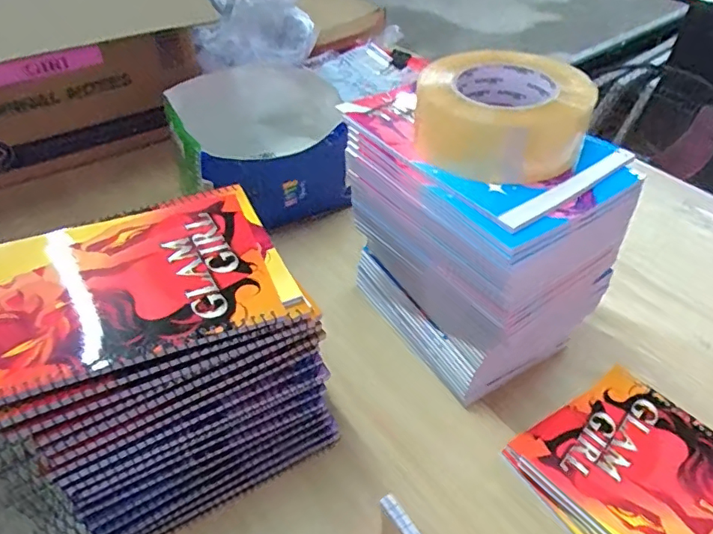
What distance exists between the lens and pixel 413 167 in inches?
16.76

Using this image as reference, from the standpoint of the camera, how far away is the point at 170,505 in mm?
419

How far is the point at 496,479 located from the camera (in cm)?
47.0

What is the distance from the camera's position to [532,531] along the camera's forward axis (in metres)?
0.438

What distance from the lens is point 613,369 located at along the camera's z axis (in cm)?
52.4

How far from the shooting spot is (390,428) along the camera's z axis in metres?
0.496

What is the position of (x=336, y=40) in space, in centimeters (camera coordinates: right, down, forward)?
(-4.3, -48.5, 115.0)

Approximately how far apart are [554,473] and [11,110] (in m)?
0.788

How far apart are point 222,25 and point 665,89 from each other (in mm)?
2014

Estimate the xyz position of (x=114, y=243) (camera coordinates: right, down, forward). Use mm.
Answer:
(-179, -17, 397)

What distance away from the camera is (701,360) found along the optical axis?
1.832 ft

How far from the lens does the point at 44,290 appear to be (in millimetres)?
364

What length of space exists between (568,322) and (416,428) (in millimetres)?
180

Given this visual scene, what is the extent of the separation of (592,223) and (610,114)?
2.301 meters

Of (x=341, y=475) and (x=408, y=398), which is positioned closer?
(x=341, y=475)

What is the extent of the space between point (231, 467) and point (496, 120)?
1.133 ft

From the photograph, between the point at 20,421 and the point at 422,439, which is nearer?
the point at 20,421

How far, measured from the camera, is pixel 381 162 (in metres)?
0.459

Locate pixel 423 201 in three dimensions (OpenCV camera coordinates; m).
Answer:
(0.054, -0.053, 0.432)

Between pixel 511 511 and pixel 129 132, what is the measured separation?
29.75 inches

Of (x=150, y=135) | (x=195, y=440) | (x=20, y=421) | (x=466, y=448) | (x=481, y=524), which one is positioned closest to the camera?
(x=20, y=421)

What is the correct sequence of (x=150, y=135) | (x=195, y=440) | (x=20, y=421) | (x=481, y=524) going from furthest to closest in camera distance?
(x=150, y=135) > (x=481, y=524) > (x=195, y=440) > (x=20, y=421)

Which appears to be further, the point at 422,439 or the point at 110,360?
the point at 422,439
